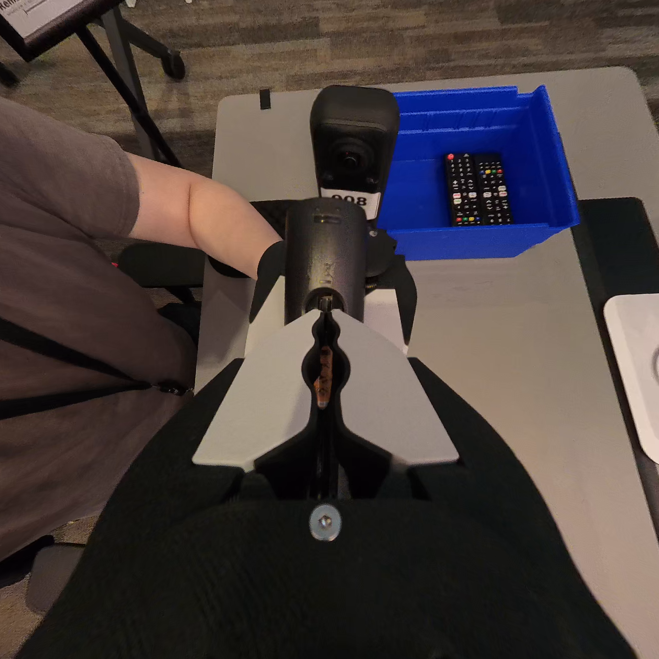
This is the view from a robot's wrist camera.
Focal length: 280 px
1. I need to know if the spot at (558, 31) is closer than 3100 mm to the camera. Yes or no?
yes
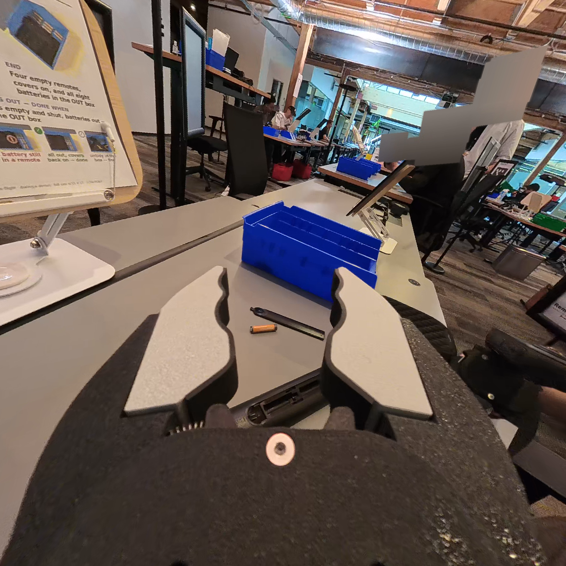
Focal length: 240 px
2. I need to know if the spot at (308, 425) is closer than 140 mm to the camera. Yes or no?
no
